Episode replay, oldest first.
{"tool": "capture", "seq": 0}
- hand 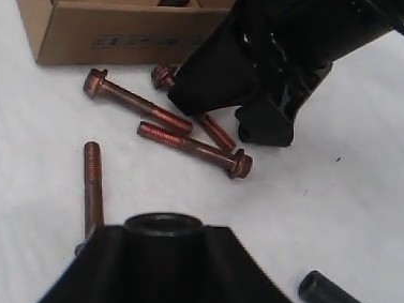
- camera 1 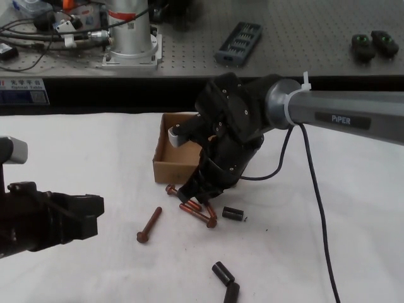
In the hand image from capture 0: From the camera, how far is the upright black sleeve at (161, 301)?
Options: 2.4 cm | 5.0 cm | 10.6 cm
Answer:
10.6 cm
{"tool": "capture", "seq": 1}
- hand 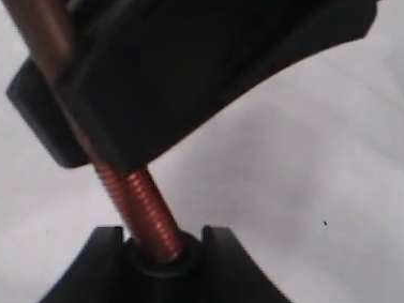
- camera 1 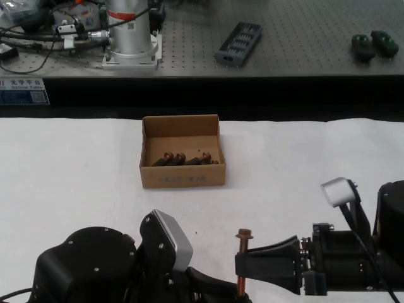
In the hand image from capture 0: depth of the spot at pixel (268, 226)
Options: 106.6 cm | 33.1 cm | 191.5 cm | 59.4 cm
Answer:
33.1 cm
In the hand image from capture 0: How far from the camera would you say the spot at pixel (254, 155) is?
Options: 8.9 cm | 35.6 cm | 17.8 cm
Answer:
35.6 cm
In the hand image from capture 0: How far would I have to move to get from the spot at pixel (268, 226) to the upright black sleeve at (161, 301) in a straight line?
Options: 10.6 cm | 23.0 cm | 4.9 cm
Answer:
23.0 cm
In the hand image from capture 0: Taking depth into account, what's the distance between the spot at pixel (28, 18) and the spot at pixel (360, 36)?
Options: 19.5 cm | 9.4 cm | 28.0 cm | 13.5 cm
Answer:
19.5 cm
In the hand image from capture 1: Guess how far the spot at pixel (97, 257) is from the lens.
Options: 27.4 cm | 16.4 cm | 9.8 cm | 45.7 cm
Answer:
9.8 cm
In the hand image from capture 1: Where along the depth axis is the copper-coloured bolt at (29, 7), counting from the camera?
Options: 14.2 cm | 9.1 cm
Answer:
9.1 cm
